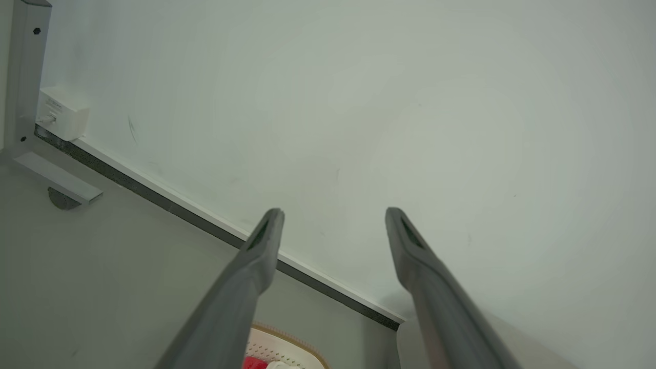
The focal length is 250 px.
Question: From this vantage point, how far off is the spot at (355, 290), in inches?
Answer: 31.8 inches.

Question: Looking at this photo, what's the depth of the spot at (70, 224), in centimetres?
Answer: 50.1 centimetres.

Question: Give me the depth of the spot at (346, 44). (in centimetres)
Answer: 48.3 centimetres.

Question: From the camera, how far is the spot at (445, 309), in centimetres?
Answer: 6.3 centimetres.

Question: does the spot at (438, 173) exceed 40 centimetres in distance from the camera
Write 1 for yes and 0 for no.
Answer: 1

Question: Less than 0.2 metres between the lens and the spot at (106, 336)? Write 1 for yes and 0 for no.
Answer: 0

